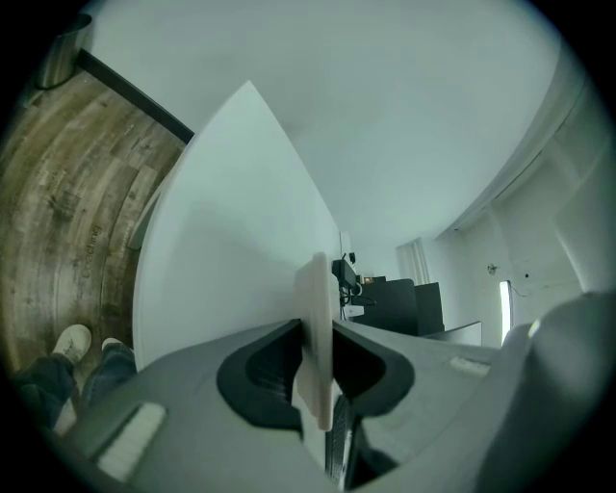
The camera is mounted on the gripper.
From where this photo was taken, how far away is the spot at pixel (x=211, y=195)? Reply in plain English. Answer: The camera sees the spot at pixel (x=211, y=195) at a depth of 7.5 centimetres.
10 centimetres — is the spot at pixel (x=284, y=180) closer than that to the camera? Return a boolean. Answer: false
whats closer to the camera the spot at pixel (x=360, y=173) or the spot at pixel (x=264, y=313)
Reply in plain English. Answer: Between the spot at pixel (x=360, y=173) and the spot at pixel (x=264, y=313), the one closer to the camera is the spot at pixel (x=264, y=313).
Measure the spot at pixel (x=427, y=275) to the spot at pixel (x=360, y=173), straight line. Reply in plain English. Answer: The segment joining the spot at pixel (x=427, y=275) and the spot at pixel (x=360, y=173) has a length of 175.2 centimetres.
How far does the spot at pixel (x=197, y=251) lie from the point of view of this shot? Reply in plain English. Answer: Looking through the camera, the spot at pixel (x=197, y=251) is about 6.5 centimetres away.
Which one is closer to the lens, the spot at pixel (x=383, y=155) or the spot at pixel (x=427, y=275), in this image? Reply in plain English. Answer: Of the two, the spot at pixel (x=383, y=155) and the spot at pixel (x=427, y=275), the one nearest the camera is the spot at pixel (x=383, y=155).
Measure the spot at pixel (x=197, y=251) to the spot at pixel (x=211, y=195), straight line. Reply in plain English. Answer: The distance separating the spot at pixel (x=197, y=251) and the spot at pixel (x=211, y=195) is roughly 3.5 centimetres.
What's the spatial distance between the spot at pixel (x=284, y=180) and the spot at pixel (x=383, y=155)? Reply in plain English. Answer: The actual distance between the spot at pixel (x=284, y=180) and the spot at pixel (x=383, y=155) is close to 83.3 centimetres.
